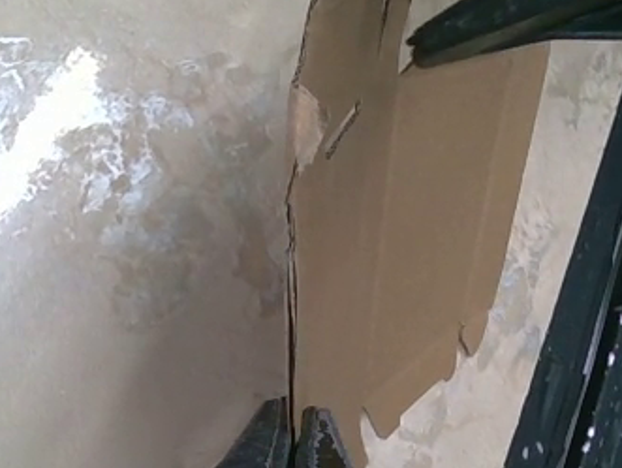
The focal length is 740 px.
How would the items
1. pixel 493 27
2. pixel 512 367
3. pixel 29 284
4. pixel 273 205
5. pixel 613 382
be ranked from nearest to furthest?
1. pixel 493 27
2. pixel 29 284
3. pixel 273 205
4. pixel 512 367
5. pixel 613 382

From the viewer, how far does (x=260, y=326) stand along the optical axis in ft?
0.99

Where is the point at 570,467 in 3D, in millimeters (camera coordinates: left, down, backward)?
(-129, 116, -351)

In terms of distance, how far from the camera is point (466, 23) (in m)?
0.13

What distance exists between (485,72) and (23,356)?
0.19 metres

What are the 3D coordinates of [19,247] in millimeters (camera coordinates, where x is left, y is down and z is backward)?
(105, 5, -269)

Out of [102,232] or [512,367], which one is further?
[512,367]

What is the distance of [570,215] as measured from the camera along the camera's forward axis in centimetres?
39.1

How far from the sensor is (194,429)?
0.28m

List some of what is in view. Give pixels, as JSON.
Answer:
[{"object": "thin sheet", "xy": [410, 217]}]

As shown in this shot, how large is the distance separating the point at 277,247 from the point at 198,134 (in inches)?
2.23

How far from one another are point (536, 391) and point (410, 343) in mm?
101

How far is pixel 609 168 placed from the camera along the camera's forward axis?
0.41 metres

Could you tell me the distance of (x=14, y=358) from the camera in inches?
10.20

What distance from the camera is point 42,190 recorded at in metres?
0.28

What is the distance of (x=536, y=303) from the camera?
1.202 ft

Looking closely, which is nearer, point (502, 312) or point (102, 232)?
point (102, 232)

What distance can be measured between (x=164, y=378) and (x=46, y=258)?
0.06 meters
